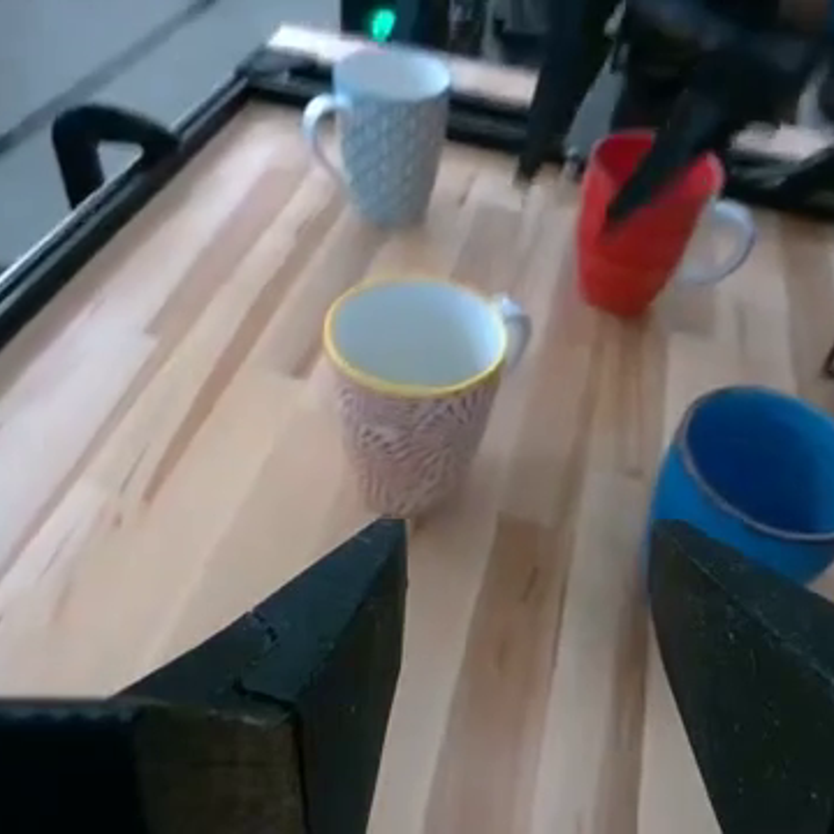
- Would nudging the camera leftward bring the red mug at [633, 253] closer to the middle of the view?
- No
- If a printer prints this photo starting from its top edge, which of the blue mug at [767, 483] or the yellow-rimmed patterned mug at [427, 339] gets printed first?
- The yellow-rimmed patterned mug
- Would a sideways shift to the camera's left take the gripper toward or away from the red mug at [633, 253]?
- Away from
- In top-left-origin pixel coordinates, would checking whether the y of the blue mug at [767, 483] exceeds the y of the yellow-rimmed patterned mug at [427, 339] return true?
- Yes
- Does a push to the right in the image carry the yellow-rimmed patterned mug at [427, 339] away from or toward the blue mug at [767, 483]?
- Toward
